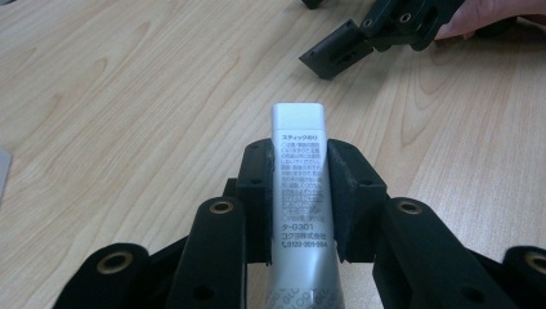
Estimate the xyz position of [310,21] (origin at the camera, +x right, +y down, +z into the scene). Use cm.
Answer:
(3.0, -10.8, 22.5)

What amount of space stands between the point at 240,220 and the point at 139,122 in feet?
0.464

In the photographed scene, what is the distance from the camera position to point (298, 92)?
18.7cm

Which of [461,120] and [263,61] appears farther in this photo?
[263,61]

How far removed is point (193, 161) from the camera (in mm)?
164

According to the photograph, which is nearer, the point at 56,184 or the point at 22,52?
the point at 56,184

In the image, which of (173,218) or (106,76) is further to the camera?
(106,76)

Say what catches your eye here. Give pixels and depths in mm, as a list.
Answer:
- glue stick (298,193): 92 mm

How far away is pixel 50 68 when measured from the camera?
0.695 feet

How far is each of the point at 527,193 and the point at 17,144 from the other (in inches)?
11.75

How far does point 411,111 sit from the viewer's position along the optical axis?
175 mm

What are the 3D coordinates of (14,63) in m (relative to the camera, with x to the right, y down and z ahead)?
(-0.202, -0.071, 0.217)

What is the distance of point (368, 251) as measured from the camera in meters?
0.079

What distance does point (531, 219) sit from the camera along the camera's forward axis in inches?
5.42

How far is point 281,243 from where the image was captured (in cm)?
8.5

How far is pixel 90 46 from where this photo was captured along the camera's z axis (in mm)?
223

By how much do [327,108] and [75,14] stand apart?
0.792ft

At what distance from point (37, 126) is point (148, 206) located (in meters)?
0.105
